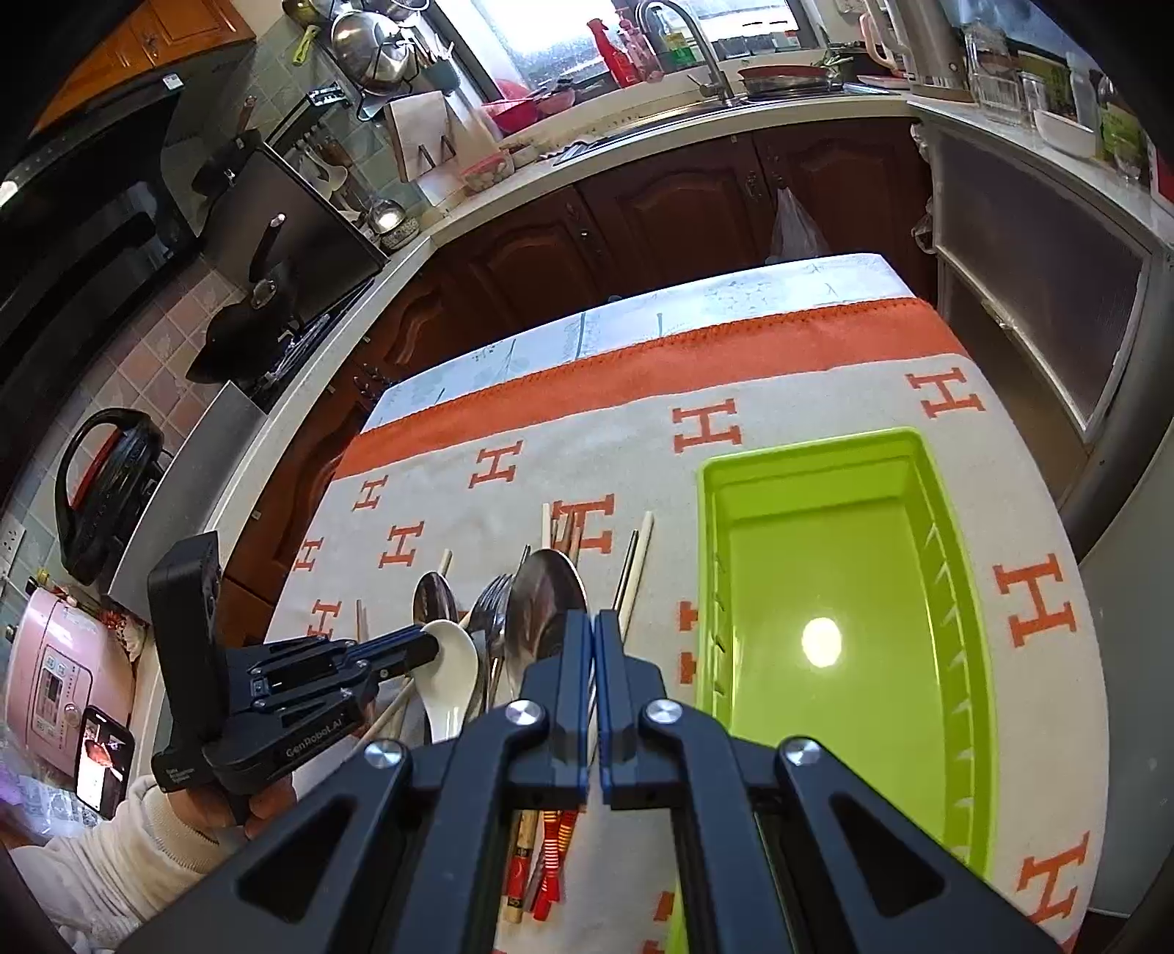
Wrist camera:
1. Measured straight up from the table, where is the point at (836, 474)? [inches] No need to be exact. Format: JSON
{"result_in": 1}
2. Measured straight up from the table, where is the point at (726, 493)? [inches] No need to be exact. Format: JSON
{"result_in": 1}
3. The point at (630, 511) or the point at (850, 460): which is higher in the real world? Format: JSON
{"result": "point at (850, 460)"}
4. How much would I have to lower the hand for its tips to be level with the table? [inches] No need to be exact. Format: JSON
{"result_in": 4}
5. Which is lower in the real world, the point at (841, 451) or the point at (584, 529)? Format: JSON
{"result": "point at (584, 529)"}
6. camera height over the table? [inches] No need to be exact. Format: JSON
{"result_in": 8}
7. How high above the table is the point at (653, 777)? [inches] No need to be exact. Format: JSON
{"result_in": 5}
